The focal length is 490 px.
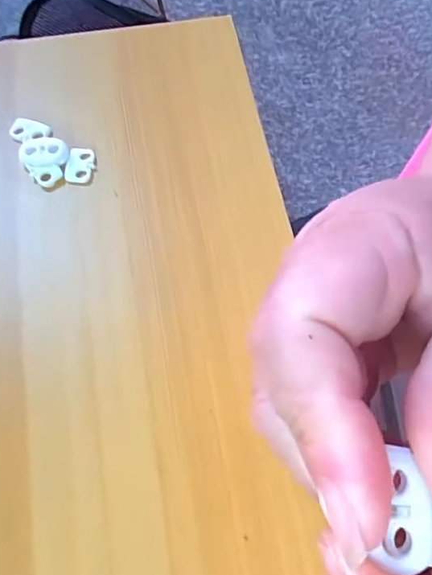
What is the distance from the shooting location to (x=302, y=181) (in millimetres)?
889

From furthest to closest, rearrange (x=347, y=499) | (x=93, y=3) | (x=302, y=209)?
(x=302, y=209)
(x=93, y=3)
(x=347, y=499)

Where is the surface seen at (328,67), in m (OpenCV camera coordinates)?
(0.229, -0.447, 0.997)

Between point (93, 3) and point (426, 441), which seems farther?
point (93, 3)

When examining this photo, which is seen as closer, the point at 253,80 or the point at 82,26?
the point at 82,26

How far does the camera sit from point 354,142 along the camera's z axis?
0.918m

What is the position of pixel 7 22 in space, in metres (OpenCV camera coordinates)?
(-0.468, -0.595, 1.095)

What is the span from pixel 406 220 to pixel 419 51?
3.589ft

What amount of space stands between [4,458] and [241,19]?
43.45 inches

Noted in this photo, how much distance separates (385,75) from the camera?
38.91 inches

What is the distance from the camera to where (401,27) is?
3.415 ft

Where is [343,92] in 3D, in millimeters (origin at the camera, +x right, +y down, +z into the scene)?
(254, -389, 974)

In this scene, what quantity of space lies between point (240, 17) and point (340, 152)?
41.9 centimetres

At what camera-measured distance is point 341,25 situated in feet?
3.440

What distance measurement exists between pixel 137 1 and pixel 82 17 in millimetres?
561

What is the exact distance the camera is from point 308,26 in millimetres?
1045

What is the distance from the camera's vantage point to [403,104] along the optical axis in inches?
37.63

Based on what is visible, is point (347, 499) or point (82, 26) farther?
point (82, 26)

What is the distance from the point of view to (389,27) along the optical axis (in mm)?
1039

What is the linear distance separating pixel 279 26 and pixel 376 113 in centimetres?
30.8

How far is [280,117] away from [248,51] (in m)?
0.195

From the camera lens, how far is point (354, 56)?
3.305 ft

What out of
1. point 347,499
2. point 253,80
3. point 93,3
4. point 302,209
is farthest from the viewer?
point 253,80
